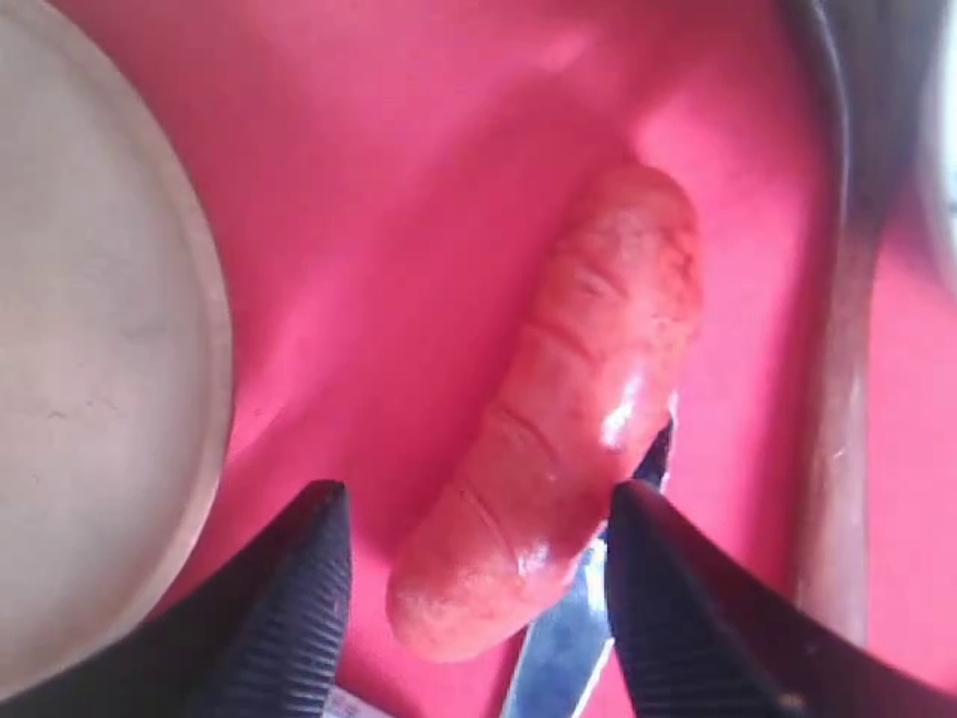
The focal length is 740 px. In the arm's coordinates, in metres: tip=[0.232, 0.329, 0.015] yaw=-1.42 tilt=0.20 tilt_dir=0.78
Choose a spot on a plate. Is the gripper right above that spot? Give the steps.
Plate: at (90, 374)
Where the gripper would land: (487, 526)
Offset right in the image ≈ -0.079 m
Offset up in the image ≈ 0.018 m
Image right, in the arm's axes = (cos(yaw), sin(yaw)) = (cos(-1.42), sin(-1.42)) = (0.150, -0.989)
Image up, in the arm's axes = (-sin(yaw), cos(yaw)) = (0.989, 0.150)
Move = offset right * image right + offset up * image up = -0.079 * (0.150, -0.989) + 0.018 * (0.989, 0.150) = (0.006, 0.081) m
New position = tip + move = (0.232, 0.329) + (0.006, 0.081) = (0.238, 0.410) m
Length of the move = sqrt(0.006^2 + 0.081^2) = 0.081 m
Lined up (within 0.02 m)? 0.081 >= 0.02, so no
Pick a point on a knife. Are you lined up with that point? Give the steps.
Knife: at (558, 667)
Where the gripper would land: (487, 526)
Offset right in the image ≈ 0.013 m
Offset up in the image ≈ -0.038 m
Image right, in the arm's axes = (cos(yaw), sin(yaw)) = (cos(-1.42), sin(-1.42)) = (0.150, -0.989)
Image up, in the arm's axes = (-sin(yaw), cos(yaw)) = (0.989, 0.150)
Move = offset right * image right + offset up * image up = 0.013 * (0.150, -0.989) + (-0.038) * (0.989, 0.150) = (-0.036, -0.019) m
New position = tip + move = (0.232, 0.329) + (-0.036, -0.019) = (0.196, 0.310) m
Length of the move = sqrt((-0.036)^2 + (-0.019)^2) = 0.041 m
Lined up (within 0.02 m)? 0.041 >= 0.02, so no
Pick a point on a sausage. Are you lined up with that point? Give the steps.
Sausage: at (570, 419)
Where the gripper would land: (487, 526)
Offset right in the image ≈ 0.013 m
Offset up in the image ≈ 0.019 m
Image right, in the arm's axes = (cos(yaw), sin(yaw)) = (cos(-1.42), sin(-1.42)) = (0.150, -0.989)
Image up, in the arm's axes = (-sin(yaw), cos(yaw)) = (0.989, 0.150)
Move = offset right * image right + offset up * image up = 0.013 * (0.150, -0.989) + 0.019 * (0.989, 0.150) = (0.021, -0.010) m
New position = tip + move = (0.232, 0.329) + (0.021, -0.010) = (0.253, 0.319) m
Length of the move = sqrt(0.021^2 + (-0.010)^2) = 0.023 m
Lined up (within 0.02 m)? 0.023 >= 0.02, so no
